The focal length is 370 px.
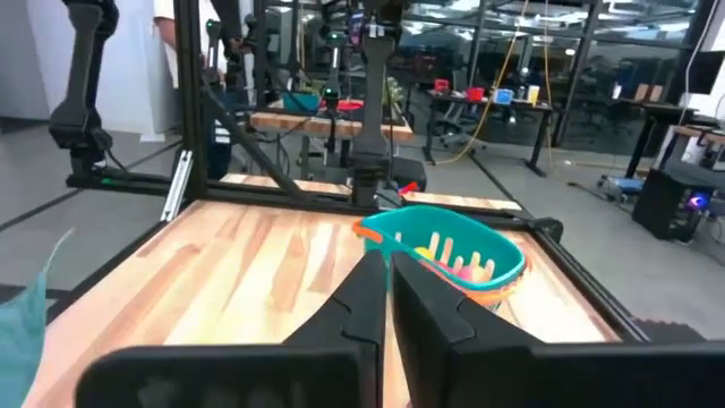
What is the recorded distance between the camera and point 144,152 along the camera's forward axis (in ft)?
11.987

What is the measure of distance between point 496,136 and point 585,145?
1.120m

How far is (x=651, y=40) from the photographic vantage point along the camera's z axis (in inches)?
168.54

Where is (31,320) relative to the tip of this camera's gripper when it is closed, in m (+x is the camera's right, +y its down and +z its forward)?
(-0.175, 0.040, 0.071)

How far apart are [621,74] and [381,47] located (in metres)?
4.966

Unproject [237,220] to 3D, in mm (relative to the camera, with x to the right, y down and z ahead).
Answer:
(-247, 35, 720)

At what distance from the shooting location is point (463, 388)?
56 millimetres

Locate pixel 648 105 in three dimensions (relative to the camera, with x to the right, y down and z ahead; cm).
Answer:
(269.8, -91.3, 343.3)

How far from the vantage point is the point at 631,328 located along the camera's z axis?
49.9cm

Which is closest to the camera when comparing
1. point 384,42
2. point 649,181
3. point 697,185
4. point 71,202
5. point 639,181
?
point 384,42

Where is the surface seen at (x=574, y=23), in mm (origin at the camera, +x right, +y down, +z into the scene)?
(2515, -2129, 4317)

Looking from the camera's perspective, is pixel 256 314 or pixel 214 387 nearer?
pixel 214 387

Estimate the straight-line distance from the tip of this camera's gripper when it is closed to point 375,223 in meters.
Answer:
0.476

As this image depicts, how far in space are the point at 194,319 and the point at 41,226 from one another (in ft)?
8.100

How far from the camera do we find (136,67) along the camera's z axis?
3826mm

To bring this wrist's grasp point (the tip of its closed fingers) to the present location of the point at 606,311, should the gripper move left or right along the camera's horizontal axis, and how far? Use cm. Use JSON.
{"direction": "right", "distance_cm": 35.1}

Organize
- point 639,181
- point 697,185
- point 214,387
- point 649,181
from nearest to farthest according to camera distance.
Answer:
point 214,387 → point 697,185 → point 649,181 → point 639,181

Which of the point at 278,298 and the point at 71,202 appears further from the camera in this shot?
the point at 71,202

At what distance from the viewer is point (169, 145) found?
3.903m

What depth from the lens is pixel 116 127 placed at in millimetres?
4052

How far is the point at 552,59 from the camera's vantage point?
14.600ft

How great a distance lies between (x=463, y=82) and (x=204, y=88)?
4.382 meters

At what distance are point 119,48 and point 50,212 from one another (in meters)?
2.225

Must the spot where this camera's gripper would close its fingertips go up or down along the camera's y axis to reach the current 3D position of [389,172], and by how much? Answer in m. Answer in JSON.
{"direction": "up", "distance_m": 0.081}

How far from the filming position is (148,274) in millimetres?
529

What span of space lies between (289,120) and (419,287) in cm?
177.6

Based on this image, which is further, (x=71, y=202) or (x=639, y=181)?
(x=639, y=181)
